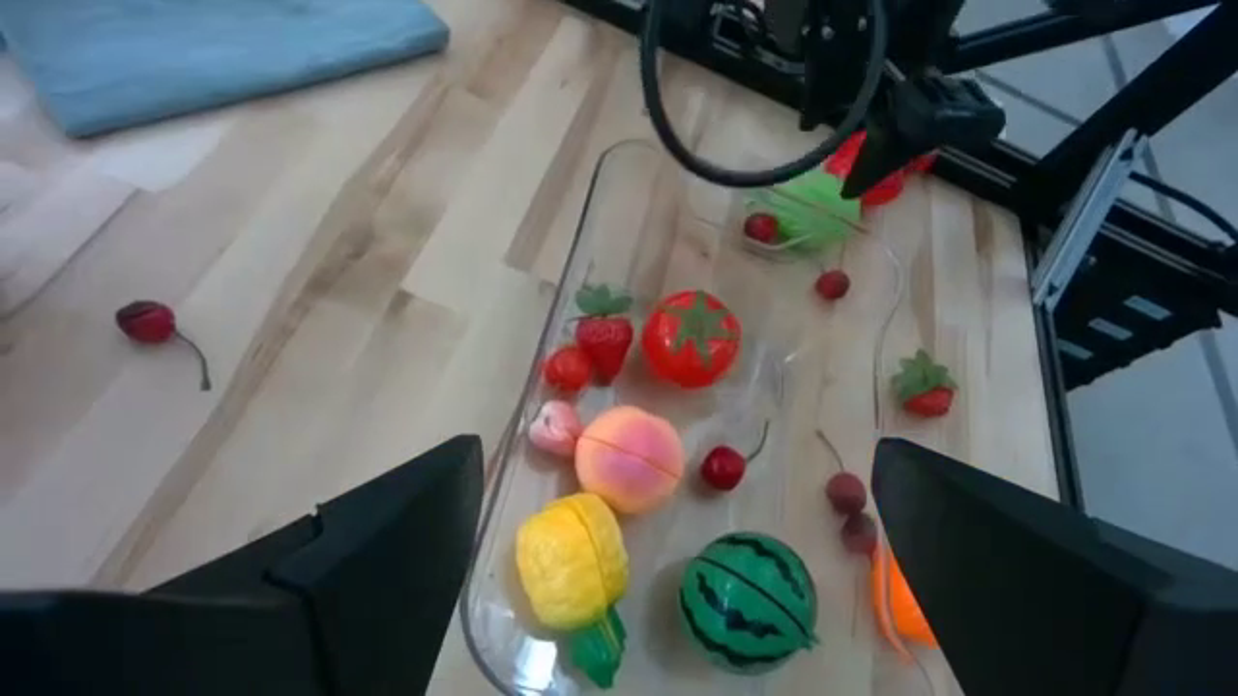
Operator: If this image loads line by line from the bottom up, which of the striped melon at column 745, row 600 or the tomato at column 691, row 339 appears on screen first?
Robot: the striped melon
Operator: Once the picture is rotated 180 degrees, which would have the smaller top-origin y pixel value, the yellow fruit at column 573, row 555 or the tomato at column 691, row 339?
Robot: the yellow fruit
